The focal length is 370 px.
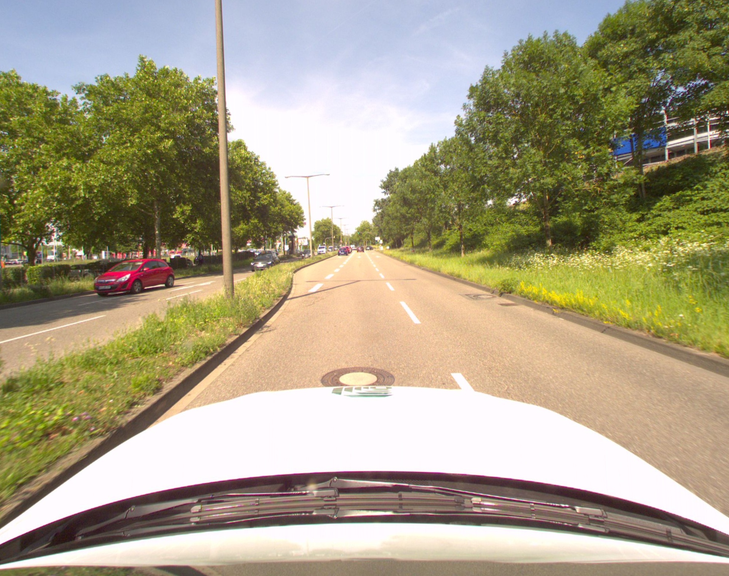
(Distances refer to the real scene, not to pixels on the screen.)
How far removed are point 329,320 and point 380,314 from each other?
48.3 inches

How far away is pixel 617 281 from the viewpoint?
8.71 metres

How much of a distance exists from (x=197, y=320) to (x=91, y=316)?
5249mm

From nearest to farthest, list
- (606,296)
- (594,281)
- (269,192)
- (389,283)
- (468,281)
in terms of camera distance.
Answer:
1. (606,296)
2. (594,281)
3. (468,281)
4. (389,283)
5. (269,192)

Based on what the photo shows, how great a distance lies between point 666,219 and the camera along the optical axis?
15.0 m

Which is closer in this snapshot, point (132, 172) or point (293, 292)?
point (293, 292)

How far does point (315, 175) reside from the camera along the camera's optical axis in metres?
41.7

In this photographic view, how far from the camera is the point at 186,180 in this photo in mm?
27662

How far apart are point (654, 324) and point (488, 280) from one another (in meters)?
7.52

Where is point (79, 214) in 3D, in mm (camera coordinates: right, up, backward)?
(-18600, 4734, -23241)

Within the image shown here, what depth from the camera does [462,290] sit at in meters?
13.0

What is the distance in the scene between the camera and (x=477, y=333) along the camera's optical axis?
6.65 metres

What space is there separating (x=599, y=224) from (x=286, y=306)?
1692 centimetres

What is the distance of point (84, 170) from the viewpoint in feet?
70.5

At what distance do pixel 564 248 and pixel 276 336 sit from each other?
58.8 ft

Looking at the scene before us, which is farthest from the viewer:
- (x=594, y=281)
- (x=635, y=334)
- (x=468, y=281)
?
(x=468, y=281)

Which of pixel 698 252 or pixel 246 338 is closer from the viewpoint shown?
pixel 246 338

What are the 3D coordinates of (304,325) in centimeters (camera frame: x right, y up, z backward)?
(-122, -71, -746)

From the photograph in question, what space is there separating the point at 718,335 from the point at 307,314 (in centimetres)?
704

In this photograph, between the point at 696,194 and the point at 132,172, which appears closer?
the point at 696,194

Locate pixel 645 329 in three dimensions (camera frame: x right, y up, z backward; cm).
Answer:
(430, -61, -589)

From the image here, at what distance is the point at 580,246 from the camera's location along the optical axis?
752 inches

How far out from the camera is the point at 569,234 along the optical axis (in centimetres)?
2012
